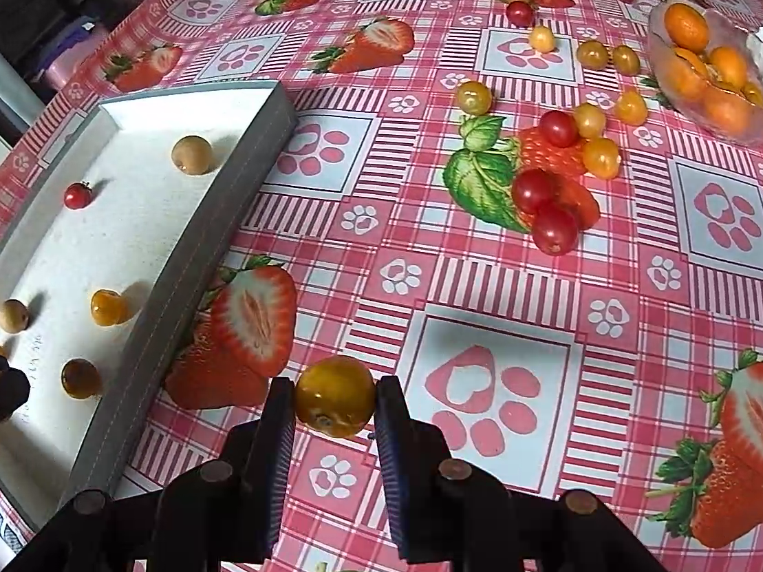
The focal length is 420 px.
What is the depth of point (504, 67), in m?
0.245
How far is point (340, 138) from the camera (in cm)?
25.1
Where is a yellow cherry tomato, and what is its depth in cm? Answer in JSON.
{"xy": [600, 151], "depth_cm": 17.5}
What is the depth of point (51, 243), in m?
0.292
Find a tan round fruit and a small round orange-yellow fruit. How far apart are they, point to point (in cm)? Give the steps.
Tan round fruit: pixel (191, 154), depth ≈ 25.1 cm
Small round orange-yellow fruit: pixel (333, 393), depth ≈ 11.4 cm
Difference in the image plane ≈ 14.4 cm
Depth difference = 25.1 − 11.4 = 13.7 cm
Distance = √(difference in the image plane² + depth difference²) = √(14.4² + 13.7²) = 19.9 cm
